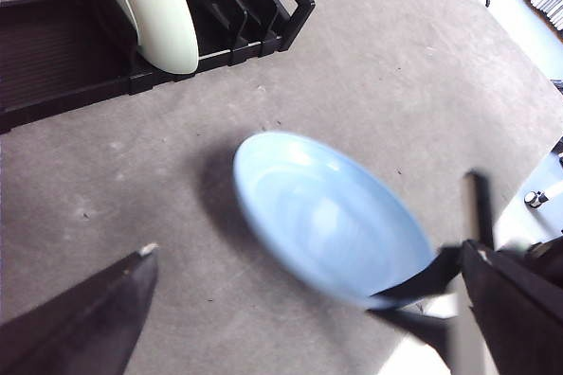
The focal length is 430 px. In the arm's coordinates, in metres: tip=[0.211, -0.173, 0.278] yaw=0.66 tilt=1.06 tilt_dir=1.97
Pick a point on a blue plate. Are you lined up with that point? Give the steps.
Blue plate: at (327, 218)
Spot straight below the gripper: below the picture
Gap right in the picture ≈ 0.123 m
Gap up in the picture ≈ 0.157 m
Picture right, in the arm's axes = (cos(yaw), sin(yaw)) = (cos(0.66), sin(0.66)) = (0.790, 0.613)
Picture up, in the arm's axes = (-sin(yaw), cos(yaw)) = (-0.613, 0.790)
Move = gap right × picture right + gap up × picture up = 0.123 × (0.790, 0.613) + 0.157 × (-0.613, 0.790) = (0.001, 0.199) m
Target = tip + move = (0.211, -0.173) + (0.001, 0.199) = (0.212, 0.026) m
Distance to move = √(0.001² + 0.199²) = 0.199 m
Lined up (within 0.02 m)? 0.199 ≥ 0.02, so no
